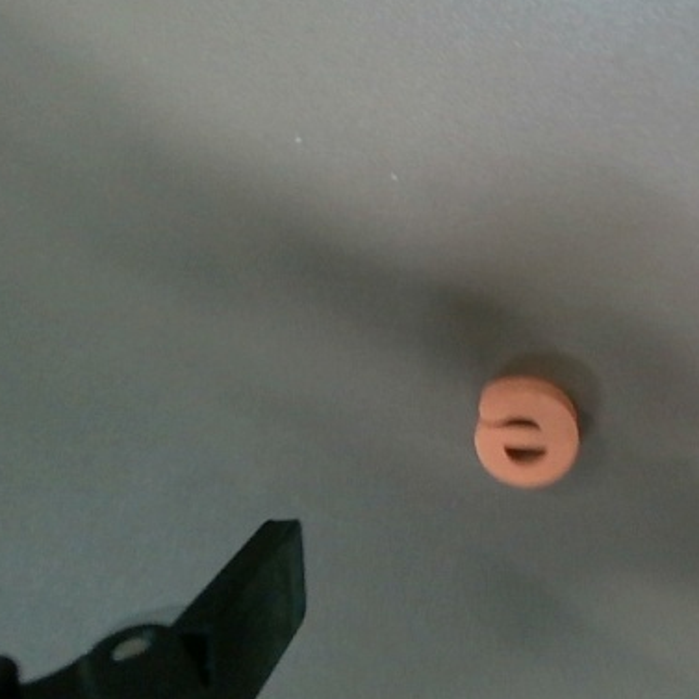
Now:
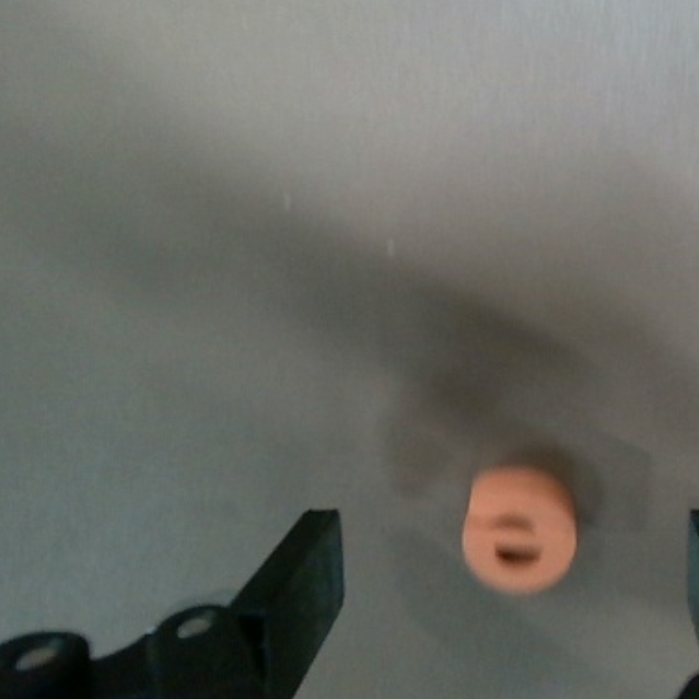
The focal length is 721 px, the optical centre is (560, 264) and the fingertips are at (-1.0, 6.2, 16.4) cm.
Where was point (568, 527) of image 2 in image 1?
[570, 428]
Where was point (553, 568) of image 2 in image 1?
[558, 464]
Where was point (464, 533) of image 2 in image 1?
[475, 433]
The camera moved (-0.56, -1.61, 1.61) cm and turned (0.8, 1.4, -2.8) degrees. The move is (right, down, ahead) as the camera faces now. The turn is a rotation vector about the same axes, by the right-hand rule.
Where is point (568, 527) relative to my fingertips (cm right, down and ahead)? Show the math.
In image 1: (570, 428)
Lens distortion: small
Corrected for the turn = (570, 428) rotated by (-0.8, -1.4, 2.8) degrees = (544, 438)
Parallax in y = 438 − 527 = -89 px
Pixels from centre = 438 − 264 = 174 px
Depth = (focal length × move down − pixels from centre × move ahead) ÷ parallax = (721 × (-1.61) − 174 × 1.61) ÷ (-89) = (-1160.81 − 280.14) ÷ (-89) = -1440.95 ÷ (-89) = 16.2 cm
Right of the camera = (x − centre x) × depth ÷ focal length = (568 − 560) × 16.2 ÷ 721 = 0.2 cm
Down from the camera = (y − centre y) × depth ÷ focal length = (527 − 264) × 16.2 ÷ 721 = 5.9 cm
Offset = (right, down, depth) − fingertips = (0.2, 5.9, 16.2) − (-1.0, 6.2, 16.4) = (1.2, -0.3, -0.2) cm
Between the fingers? yes
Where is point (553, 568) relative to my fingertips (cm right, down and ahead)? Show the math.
In image 1: (558, 464)
Lens distortion: small
Corrected for the turn = (558, 464) rotated by (-0.8, -1.4, 2.8) degrees = (530, 474)
Parallax in y = 474 − 568 = -94 px
Pixels from centre = 474 − 264 = 210 px
Depth = (focal length × move down − pixels from centre × move ahead) ÷ parallax = (721 × (-1.61) − 210 × 1.61) ÷ (-94) = (-1160.81 − 338.1) ÷ (-94) = -1498.91 ÷ (-94) = 15.9 cm
Right of the camera = (x − centre x) × depth ÷ focal length = (553 − 560) × 15.9 ÷ 721 = -0.2 cm
Down from the camera = (y − centre y) × depth ÷ focal length = (568 − 264) × 15.9 ÷ 721 = 6.7 cm
Offset = (right, down, depth) − fingertips = (-0.2, 6.7, 15.9) − (-1.0, 6.2, 16.4) = (0.8, 0.5, -0.5) cm
Between the fingers? yes
